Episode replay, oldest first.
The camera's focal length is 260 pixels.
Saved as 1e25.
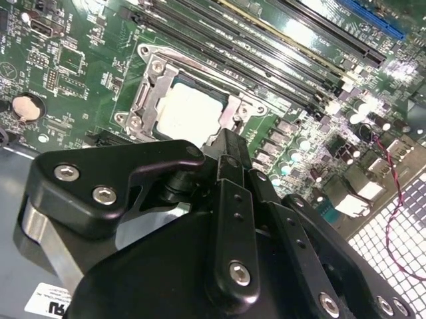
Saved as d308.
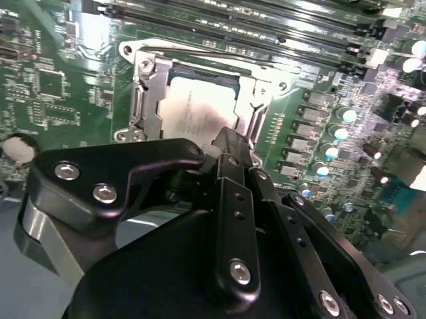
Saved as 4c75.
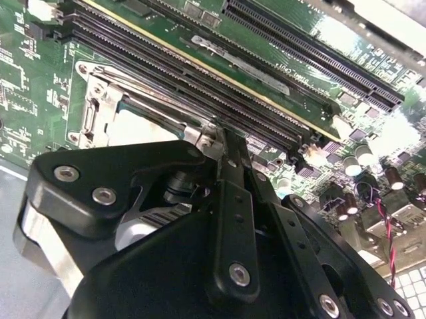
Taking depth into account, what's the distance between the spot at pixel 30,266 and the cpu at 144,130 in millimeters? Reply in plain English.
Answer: ~127 mm
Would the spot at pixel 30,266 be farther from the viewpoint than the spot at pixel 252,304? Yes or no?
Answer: Yes
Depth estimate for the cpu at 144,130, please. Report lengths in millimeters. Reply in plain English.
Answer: That's 161 mm.
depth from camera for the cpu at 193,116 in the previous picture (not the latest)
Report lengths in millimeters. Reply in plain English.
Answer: 165 mm.
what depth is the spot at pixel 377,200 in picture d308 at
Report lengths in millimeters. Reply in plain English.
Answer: It's 206 mm away.
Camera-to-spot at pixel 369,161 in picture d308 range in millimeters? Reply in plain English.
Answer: Depth: 189 mm.
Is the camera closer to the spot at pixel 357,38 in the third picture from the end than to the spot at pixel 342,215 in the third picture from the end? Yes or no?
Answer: Yes
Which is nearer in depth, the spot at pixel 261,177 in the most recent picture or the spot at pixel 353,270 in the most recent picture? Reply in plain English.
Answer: The nearer one is the spot at pixel 353,270 in the most recent picture.
